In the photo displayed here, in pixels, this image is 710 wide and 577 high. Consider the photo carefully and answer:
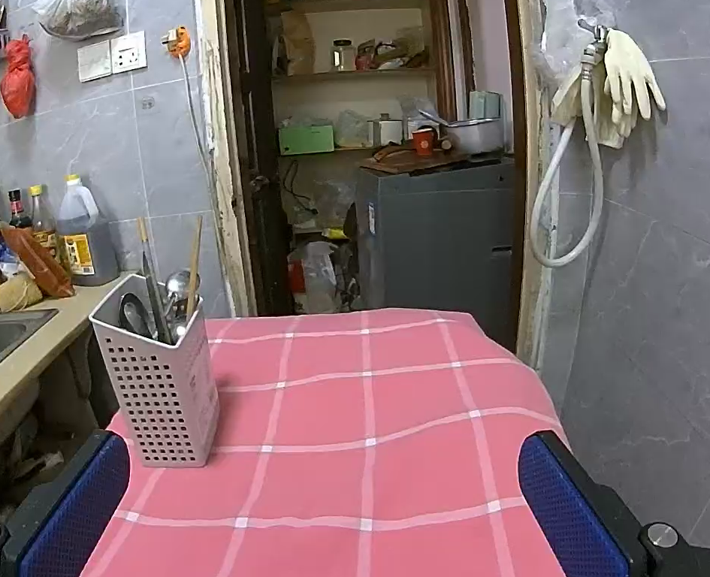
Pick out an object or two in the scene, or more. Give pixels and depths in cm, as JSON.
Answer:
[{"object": "open doorway", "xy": [361, 97], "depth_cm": 210.0}]

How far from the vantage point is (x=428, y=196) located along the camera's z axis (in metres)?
1.330

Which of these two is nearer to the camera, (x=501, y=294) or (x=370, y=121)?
(x=501, y=294)

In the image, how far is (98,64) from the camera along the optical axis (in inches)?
31.94

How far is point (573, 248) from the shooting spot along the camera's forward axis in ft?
3.258

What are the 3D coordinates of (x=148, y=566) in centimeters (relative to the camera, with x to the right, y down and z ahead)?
(-15.0, 20.6, 27.2)

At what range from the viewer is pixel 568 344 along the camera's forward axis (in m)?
1.078

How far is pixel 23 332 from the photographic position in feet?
2.389

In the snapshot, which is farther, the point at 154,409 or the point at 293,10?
the point at 293,10

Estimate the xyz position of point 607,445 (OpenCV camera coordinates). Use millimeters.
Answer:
(579, 348, 890)

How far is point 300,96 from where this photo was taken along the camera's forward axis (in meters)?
2.077

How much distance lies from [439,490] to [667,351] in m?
0.604

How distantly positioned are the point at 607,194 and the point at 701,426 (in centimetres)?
51.4

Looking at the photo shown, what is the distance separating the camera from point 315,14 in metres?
1.953

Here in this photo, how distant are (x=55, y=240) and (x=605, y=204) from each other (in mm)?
1225

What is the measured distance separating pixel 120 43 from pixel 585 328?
1244 mm

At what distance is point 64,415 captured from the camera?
705mm

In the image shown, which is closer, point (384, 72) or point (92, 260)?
point (92, 260)
